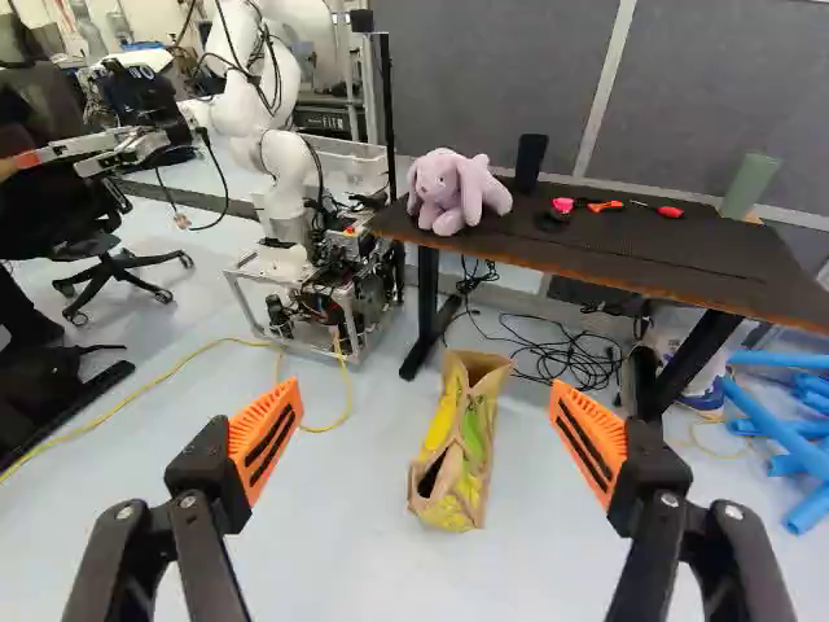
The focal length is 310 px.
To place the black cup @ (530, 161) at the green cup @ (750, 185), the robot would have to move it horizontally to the right in the image.
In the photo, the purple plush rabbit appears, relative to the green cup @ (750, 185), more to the left.
